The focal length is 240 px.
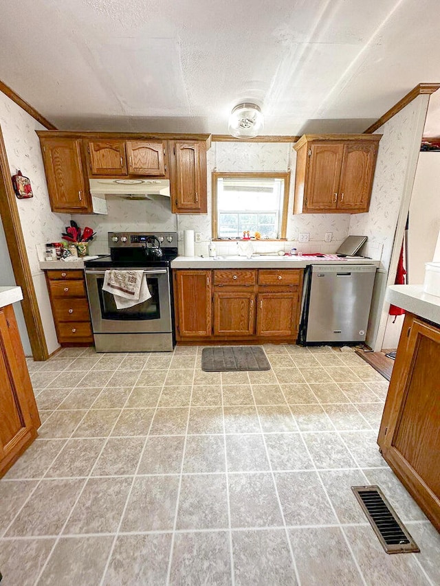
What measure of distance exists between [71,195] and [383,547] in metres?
3.48

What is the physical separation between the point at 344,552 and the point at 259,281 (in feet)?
6.51

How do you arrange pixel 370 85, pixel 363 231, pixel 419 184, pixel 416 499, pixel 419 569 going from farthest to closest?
pixel 363 231, pixel 419 184, pixel 370 85, pixel 416 499, pixel 419 569

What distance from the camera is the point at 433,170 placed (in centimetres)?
228

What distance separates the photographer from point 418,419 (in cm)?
114

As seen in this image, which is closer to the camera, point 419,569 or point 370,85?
point 419,569

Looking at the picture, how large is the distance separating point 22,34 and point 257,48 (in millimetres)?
1460

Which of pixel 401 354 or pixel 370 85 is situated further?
pixel 370 85

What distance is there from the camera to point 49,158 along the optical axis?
98.3 inches

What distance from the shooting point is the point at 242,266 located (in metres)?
2.53

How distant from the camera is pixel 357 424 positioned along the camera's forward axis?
1646mm

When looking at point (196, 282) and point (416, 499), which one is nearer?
point (416, 499)

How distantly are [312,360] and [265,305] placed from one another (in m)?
0.74

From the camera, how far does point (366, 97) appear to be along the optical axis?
2131mm

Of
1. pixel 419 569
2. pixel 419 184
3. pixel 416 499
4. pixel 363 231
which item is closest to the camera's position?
pixel 419 569

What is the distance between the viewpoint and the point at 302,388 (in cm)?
203

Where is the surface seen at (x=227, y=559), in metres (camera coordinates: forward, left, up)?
(0.96, -0.03, -1.07)

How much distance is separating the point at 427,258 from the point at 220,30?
268cm

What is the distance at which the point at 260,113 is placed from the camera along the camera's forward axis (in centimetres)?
227

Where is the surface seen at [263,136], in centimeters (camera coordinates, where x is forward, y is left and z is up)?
(284, -51, 184)

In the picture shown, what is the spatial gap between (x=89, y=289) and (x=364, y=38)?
2872 mm

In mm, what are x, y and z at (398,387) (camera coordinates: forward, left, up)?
(1265, -934, -497)

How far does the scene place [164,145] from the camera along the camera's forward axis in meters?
2.53
